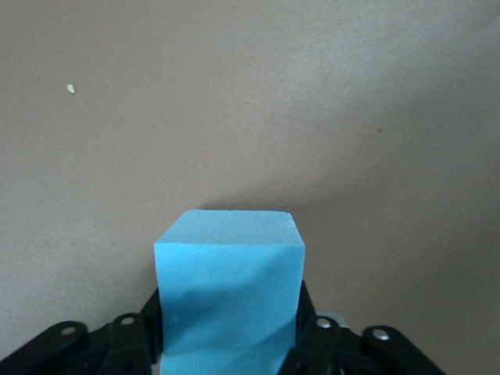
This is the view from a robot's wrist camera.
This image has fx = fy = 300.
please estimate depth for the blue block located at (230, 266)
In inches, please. Estimated at 4.6 inches.
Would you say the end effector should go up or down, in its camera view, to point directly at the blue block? Up, in the camera frame.
